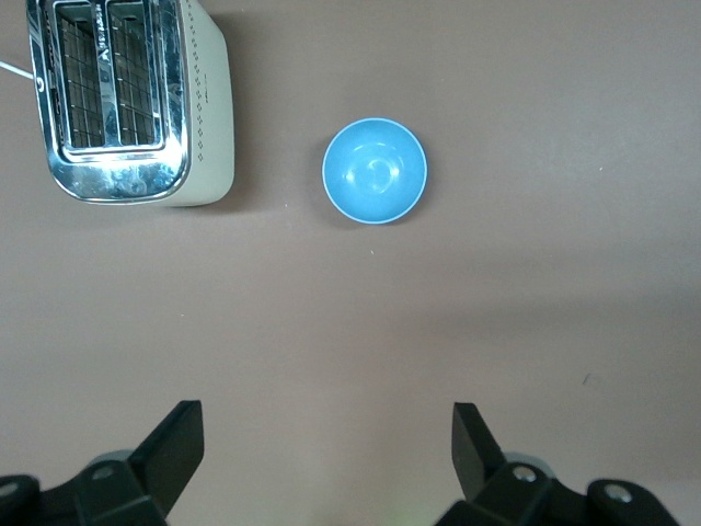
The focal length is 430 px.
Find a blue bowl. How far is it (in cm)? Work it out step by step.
Pixel: (374, 170)
Edges: (337, 208), (411, 134)
Apparent size = sqrt((411 - 337)^2 + (208 - 134)^2) = 105 px
True size: about 13.8 cm
Distance = focal length * true size / apparent size = 430 * 13.8 / 105 = 56.5 cm
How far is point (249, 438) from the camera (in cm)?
66.2
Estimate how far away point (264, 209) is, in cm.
61.8
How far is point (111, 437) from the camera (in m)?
0.667
